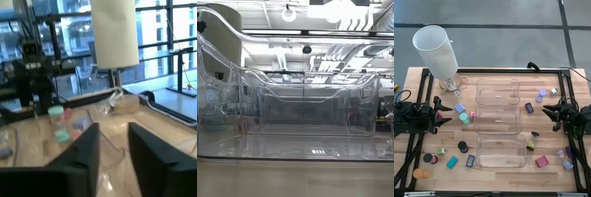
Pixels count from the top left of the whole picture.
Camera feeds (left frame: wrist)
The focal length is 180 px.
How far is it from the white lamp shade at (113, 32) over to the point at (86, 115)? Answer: 317 millimetres
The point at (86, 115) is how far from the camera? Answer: 688 millimetres
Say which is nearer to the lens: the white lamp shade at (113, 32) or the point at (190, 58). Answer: the white lamp shade at (113, 32)
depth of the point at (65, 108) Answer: 786 millimetres
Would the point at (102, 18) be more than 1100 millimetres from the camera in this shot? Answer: no
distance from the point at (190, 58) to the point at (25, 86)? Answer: 4894 millimetres
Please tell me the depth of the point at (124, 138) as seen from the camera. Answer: 497 millimetres
